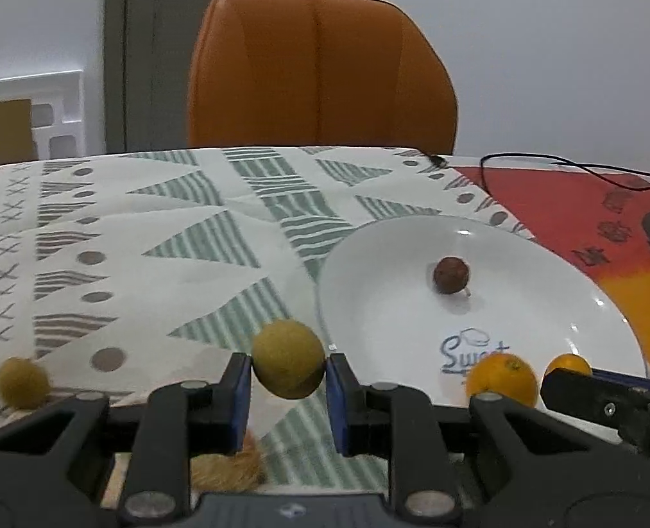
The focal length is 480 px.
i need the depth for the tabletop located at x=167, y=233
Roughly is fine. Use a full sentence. Judging by eye, the tabletop located at x=167, y=233 is 33 cm from the camera.
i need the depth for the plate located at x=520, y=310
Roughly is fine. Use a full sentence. Judging by eye, the plate located at x=520, y=310 is 31 cm from the camera.
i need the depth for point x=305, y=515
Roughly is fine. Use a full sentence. Judging by eye, point x=305, y=515 is 6 cm from the camera.
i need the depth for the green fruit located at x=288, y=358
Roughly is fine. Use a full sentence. Judging by eye, the green fruit located at x=288, y=358 is 14 cm from the camera.
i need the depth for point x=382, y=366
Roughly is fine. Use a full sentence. Judging by eye, point x=382, y=366 is 25 cm from the camera.
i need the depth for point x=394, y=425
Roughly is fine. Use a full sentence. Judging by eye, point x=394, y=425 is 9 cm from the camera.
